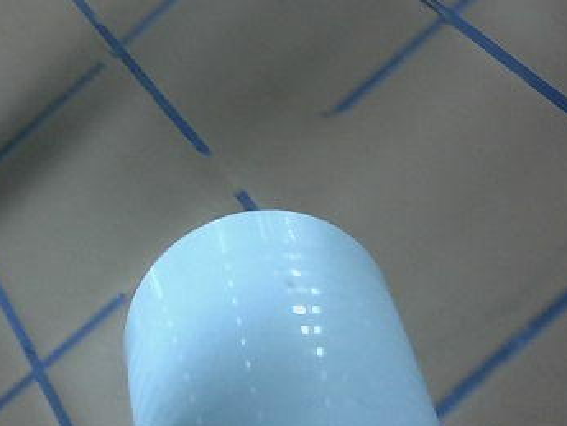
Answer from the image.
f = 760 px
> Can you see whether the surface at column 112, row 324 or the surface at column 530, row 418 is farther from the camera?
The surface at column 112, row 324
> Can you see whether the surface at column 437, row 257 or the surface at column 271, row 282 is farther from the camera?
The surface at column 437, row 257
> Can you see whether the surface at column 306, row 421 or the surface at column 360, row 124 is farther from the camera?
The surface at column 360, row 124
